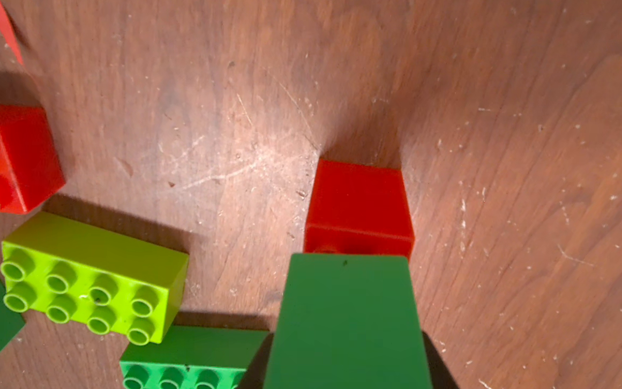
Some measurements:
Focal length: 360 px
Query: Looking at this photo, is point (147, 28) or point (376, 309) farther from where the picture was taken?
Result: Point (147, 28)
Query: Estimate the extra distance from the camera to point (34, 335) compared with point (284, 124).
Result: 3.0 inches
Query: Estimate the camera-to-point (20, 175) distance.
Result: 5.3 inches
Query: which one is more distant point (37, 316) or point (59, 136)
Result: Point (37, 316)
